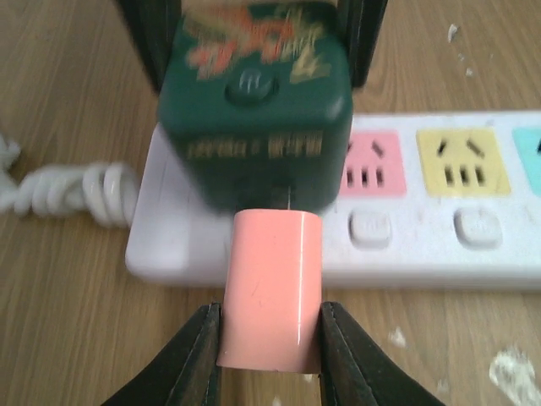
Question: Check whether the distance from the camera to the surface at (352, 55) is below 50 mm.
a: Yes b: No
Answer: b: No

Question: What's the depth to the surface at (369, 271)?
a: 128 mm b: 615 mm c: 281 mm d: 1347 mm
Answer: a: 128 mm

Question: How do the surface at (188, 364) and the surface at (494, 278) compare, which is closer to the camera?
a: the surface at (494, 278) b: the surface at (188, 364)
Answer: b: the surface at (188, 364)

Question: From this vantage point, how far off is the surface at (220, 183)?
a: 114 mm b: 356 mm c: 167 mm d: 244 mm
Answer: a: 114 mm

